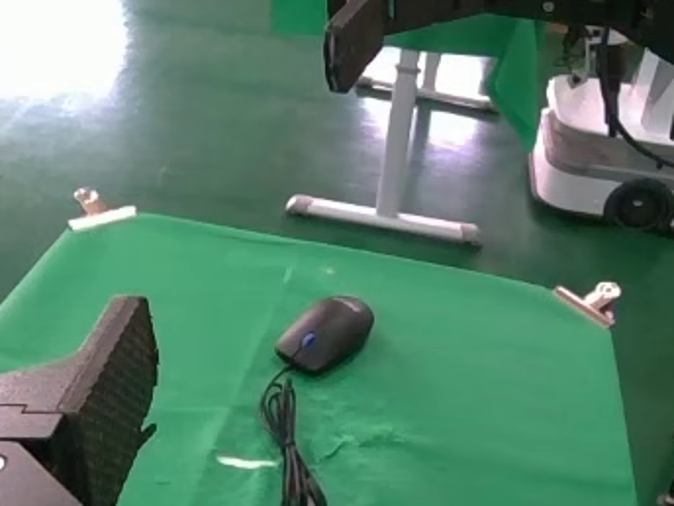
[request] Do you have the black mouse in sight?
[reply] Yes
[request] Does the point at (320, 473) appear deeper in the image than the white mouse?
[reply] There isn't a white mouse in this view.
